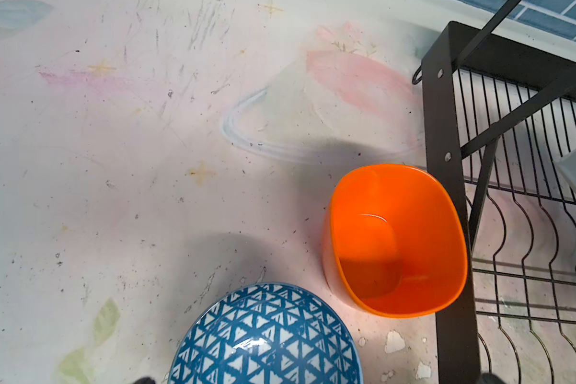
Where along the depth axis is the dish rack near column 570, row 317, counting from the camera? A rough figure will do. 35 cm
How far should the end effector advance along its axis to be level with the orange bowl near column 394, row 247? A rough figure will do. 21 cm
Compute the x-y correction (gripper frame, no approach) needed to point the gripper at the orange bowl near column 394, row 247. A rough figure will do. 8 cm right; 10 cm down
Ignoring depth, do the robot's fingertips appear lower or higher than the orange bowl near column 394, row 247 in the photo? lower
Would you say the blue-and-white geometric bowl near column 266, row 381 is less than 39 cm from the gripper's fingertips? yes
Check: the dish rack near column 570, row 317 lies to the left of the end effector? no
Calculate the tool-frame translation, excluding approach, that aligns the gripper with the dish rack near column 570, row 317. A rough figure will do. 27 cm right; 18 cm down
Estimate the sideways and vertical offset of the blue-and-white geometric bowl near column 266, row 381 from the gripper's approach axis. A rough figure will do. 4 cm left; 13 cm down
